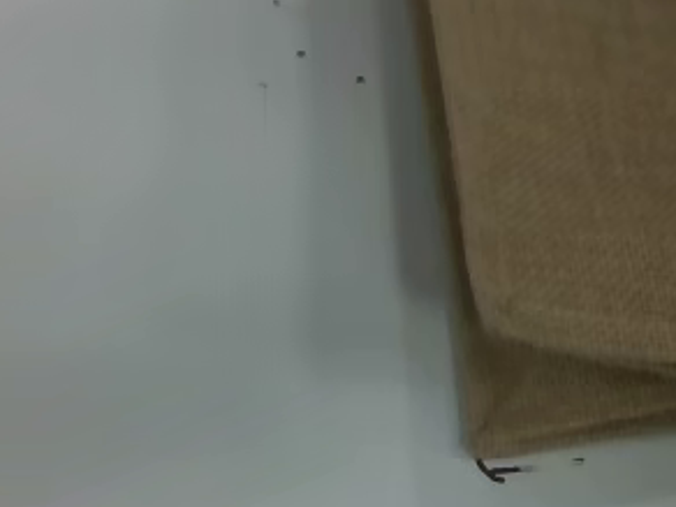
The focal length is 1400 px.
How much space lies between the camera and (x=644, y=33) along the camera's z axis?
43.4 centimetres

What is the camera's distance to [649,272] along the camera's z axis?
0.370 meters

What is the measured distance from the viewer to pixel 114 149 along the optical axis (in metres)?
0.479

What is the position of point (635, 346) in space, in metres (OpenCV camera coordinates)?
(0.076, 0.023, 0.353)

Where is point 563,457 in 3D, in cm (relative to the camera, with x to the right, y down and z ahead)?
(6.6, 6.0, 40.5)

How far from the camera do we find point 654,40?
0.432 metres

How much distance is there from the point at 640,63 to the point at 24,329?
20.3 cm

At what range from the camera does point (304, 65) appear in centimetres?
49.7

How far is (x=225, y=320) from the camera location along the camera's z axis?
1.440ft

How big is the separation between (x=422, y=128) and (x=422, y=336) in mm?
82

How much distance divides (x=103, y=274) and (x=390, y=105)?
0.369 ft

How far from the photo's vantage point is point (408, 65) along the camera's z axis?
49.5 cm

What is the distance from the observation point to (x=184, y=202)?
1.527 ft

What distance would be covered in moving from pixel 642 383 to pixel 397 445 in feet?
0.256

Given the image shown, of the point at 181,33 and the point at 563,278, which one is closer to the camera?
the point at 563,278

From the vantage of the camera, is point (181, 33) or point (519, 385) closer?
point (519, 385)

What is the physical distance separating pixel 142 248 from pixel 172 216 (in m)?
0.015

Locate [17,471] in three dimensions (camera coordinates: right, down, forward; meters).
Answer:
(-0.091, 0.062, 0.413)

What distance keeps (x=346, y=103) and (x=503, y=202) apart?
0.409ft

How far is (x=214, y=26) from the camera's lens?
0.510 m
